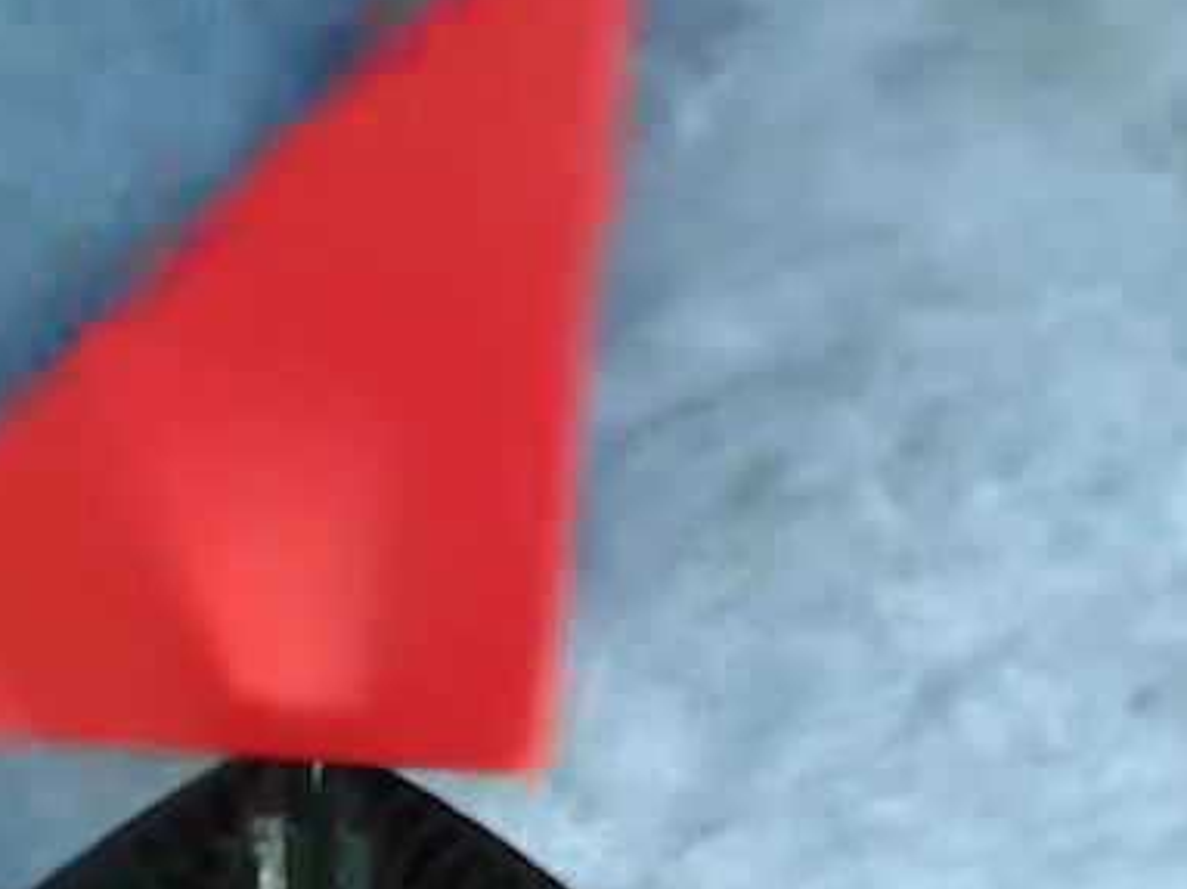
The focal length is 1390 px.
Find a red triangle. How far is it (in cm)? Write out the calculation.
Location: (264, 521)
Opposite edges: (172, 258), (554, 647)
Size in pixels = √((554 - 172)² + (647 - 258)²) = 545 px
Real size ≈ 4.1 cm
Distance = focal length × real size / size in pixels = 1390 × 4.1 / 545 = 10.5 cm
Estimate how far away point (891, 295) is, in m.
0.096
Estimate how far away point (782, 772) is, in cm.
12.0
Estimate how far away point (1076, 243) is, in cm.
9.3
